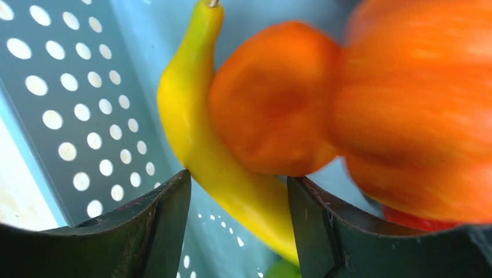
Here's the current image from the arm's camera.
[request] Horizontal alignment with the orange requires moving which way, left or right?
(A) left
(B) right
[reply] B
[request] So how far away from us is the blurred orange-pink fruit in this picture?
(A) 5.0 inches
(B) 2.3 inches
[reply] B
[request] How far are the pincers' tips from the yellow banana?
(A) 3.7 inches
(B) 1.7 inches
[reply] B
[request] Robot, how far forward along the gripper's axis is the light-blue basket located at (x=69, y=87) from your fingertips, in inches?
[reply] 0.6 inches
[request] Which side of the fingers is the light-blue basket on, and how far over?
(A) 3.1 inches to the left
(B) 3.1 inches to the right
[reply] A
